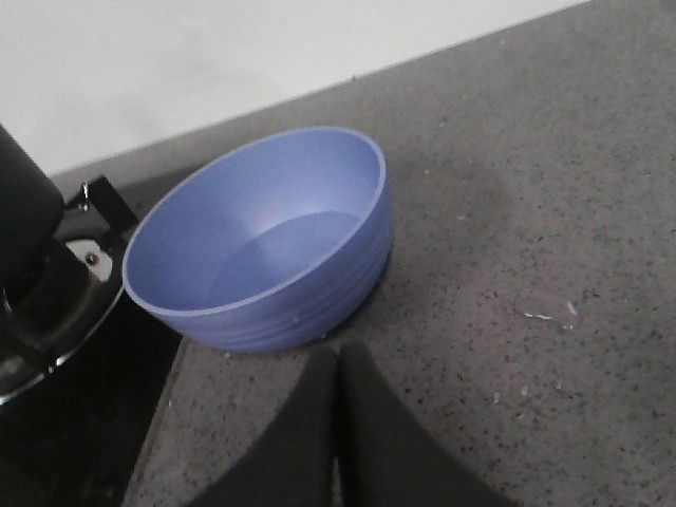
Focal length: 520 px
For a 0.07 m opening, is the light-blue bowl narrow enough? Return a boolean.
False

